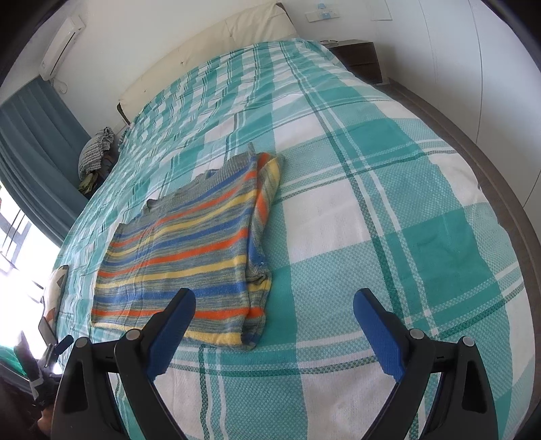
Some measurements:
> Which of the spot at x=227, y=89 and the spot at x=403, y=216 is the camera farther from? Return JSON.
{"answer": "spot at x=227, y=89"}
> Which one is closer to the lens, the spot at x=306, y=59 or the spot at x=163, y=79, in this image? Return JSON.
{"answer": "spot at x=306, y=59"}
> Is the spot at x=291, y=375 farther from the camera than the spot at x=382, y=312? Return JSON.
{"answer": true}
> Now find how far the spot at x=382, y=312 is from the spot at x=227, y=89. In inches, please. Return JSON.
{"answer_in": 43}
